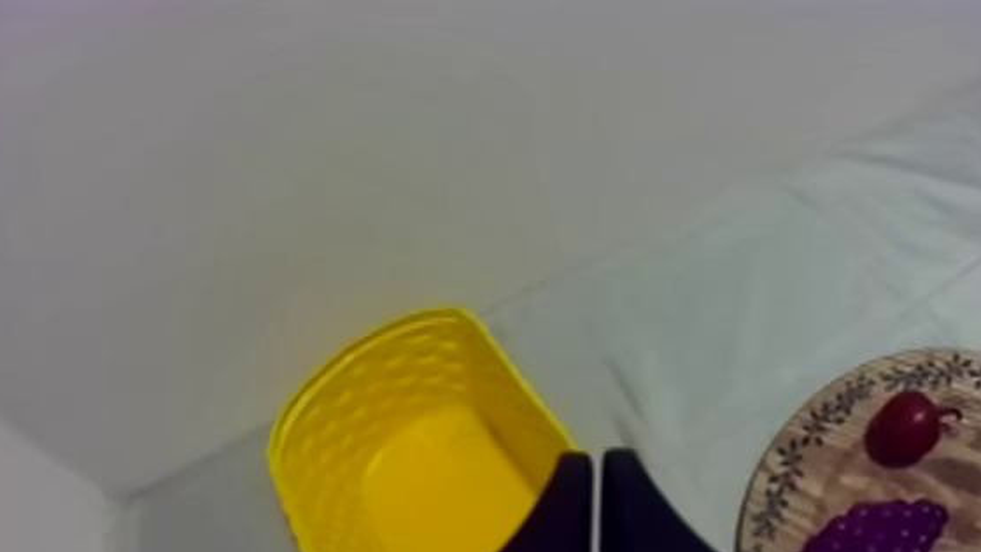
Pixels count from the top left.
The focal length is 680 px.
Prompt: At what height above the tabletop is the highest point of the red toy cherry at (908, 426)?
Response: 1.9 in

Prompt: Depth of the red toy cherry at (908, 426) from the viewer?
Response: 17.5 in

